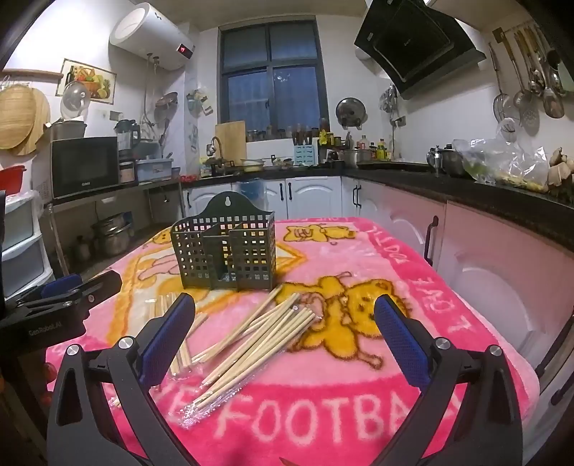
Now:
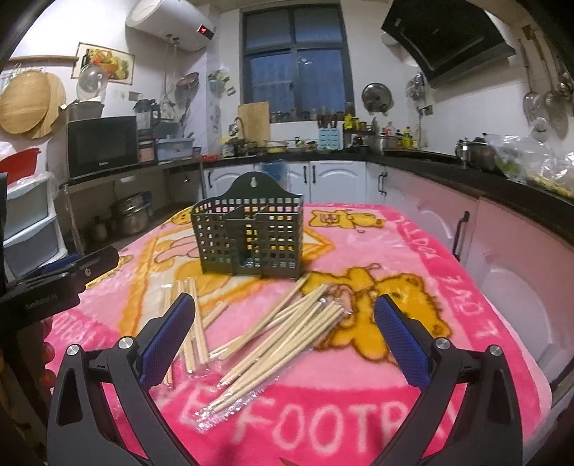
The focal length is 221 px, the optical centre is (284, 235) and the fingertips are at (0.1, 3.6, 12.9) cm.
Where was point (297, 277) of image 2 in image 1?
[271, 288]
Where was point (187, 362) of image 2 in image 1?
[172, 366]
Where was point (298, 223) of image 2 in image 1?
[270, 238]
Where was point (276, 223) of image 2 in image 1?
[249, 238]
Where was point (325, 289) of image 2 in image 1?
[297, 298]
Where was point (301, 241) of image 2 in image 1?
[274, 255]
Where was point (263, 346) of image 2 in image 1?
[240, 350]
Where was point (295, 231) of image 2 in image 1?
[267, 246]
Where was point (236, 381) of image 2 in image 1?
[216, 381]
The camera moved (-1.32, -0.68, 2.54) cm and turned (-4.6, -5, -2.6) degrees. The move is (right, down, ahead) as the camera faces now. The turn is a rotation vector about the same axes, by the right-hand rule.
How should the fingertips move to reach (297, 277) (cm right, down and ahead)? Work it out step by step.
In image 1: (271, 288)
Lens distortion: small
Without the rotation = (271, 288) rotated by (4.6, 5, 2.6) degrees = (288, 269)
Parallax in x = 288 - 297 = -9 px, too small to triangulate
Depth by eye: about 33.6 cm
Right of the camera: about 2.0 cm
Down from the camera: about 6.6 cm
From the fingertips = (right, down, depth) - fingertips = (2.0, 6.6, 33.6) - (0.1, 3.6, 12.9) = (1.9, 3.0, 20.7) cm
Would the fingertips close on that exact spot? no
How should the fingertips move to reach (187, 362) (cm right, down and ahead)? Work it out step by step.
In image 1: (172, 366)
Lens distortion: too large to triangulate
Depth by eye: about 17.9 cm
Right of the camera: about -9.8 cm
Down from the camera: about 12.7 cm
From the fingertips = (right, down, depth) - fingertips = (-9.8, 12.7, 17.9) - (0.1, 3.6, 12.9) = (-9.9, 9.1, 5.0) cm
Would the fingertips close on that exact spot? no
